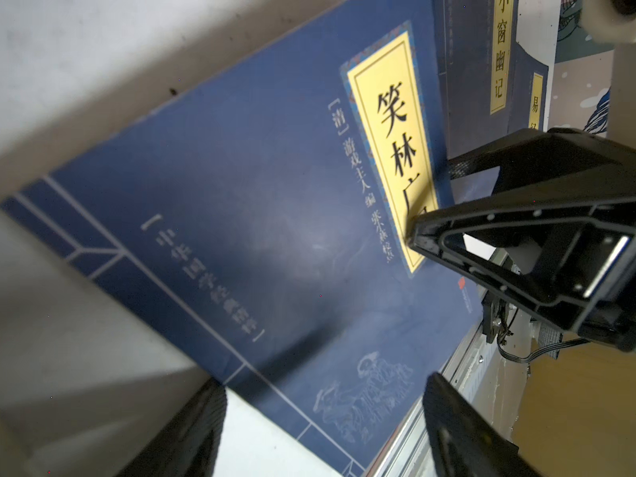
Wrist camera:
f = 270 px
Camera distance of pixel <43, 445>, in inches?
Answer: Approximately 2.7 in.
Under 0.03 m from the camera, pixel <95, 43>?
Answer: No.
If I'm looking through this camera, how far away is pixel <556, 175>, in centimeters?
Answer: Somewhere near 13.6 cm.
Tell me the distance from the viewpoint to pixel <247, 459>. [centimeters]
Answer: About 11.2 cm.
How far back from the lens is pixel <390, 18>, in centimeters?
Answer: Its depth is about 8.8 cm.
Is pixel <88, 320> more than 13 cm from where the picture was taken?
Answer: No.
